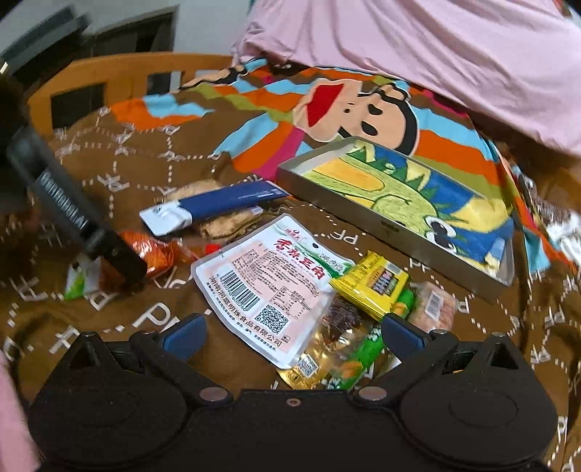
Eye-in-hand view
> Give the pixel coordinates of a white-pink pouch.
269,280
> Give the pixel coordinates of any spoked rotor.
The camera can't see the spoked rotor from here.
> Find the wooden rail and give the pixel.
91,80
> Does the pink fabric at 436,55 lie beyond 300 millimetres of the camera? Reply YES or NO.
YES
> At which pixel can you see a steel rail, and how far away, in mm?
This image doesn't seem to have a steel rail in it.
> distance from camera to point 310,30? [mm] Tell me briefly.
The camera is separated from point 310,30 by 719 millimetres.
> Assess if point 105,143 is at a larger distance from the camera than point 294,372. Reply YES or NO.
YES
